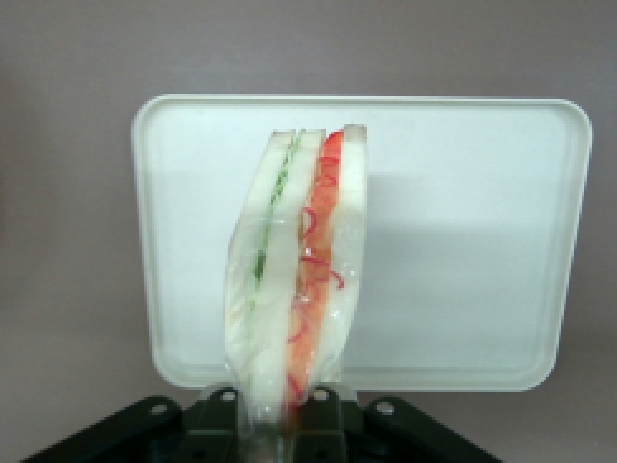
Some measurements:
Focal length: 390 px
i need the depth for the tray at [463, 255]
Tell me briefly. Roughly 348 mm from the viewpoint.
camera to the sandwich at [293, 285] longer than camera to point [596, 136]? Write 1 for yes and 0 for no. 0
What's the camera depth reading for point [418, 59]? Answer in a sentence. Point [418, 59] sits about 318 mm away.
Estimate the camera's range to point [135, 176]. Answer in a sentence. The depth is 344 mm.
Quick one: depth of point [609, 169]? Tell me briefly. Depth: 329 mm.
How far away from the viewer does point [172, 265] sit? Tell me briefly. Around 357 mm.
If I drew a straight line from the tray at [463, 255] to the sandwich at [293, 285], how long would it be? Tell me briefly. ~263 mm
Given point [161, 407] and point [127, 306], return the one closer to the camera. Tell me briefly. Looks like point [161, 407].
